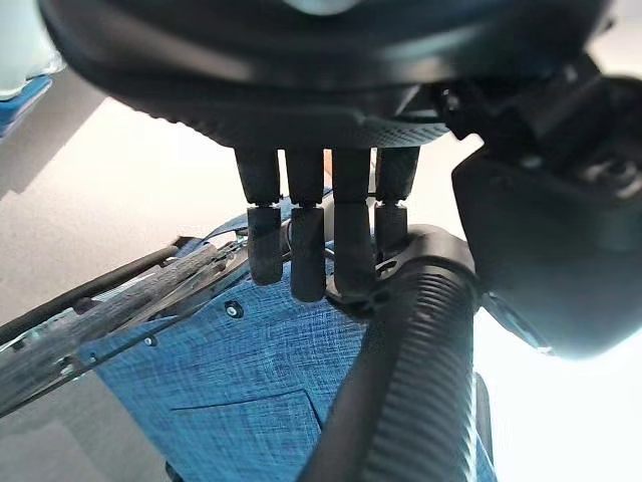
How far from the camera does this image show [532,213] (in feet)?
0.20

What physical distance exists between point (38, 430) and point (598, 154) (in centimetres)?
74.6

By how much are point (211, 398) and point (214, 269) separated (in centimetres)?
12.3

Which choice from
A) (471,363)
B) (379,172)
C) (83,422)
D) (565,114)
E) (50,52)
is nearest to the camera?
(565,114)

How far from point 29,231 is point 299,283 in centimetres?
74.1

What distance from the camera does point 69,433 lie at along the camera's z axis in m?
0.52

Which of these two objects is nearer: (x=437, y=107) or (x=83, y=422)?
(x=437, y=107)

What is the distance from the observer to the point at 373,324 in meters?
0.08

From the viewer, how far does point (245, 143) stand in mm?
88

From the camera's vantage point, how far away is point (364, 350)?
0.07 m

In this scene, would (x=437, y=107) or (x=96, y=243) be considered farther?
(x=96, y=243)

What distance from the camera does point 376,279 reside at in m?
0.12

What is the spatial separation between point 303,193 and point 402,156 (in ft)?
0.14

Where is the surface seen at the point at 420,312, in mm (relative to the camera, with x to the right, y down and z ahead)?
(22, 16, 78)

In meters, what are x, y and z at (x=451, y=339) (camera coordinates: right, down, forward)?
(0.027, 0.021, 0.071)

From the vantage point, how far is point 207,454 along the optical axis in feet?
1.06

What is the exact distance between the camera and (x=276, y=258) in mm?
142

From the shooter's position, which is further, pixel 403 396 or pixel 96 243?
pixel 96 243

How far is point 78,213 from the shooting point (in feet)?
2.22

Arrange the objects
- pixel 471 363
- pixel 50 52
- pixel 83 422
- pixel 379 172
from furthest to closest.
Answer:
pixel 83 422 > pixel 50 52 > pixel 379 172 > pixel 471 363

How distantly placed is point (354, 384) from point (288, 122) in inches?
2.33

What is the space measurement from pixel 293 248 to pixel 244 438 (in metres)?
0.23

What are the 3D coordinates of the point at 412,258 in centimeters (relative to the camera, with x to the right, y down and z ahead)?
(2.8, 0.2, 11.0)
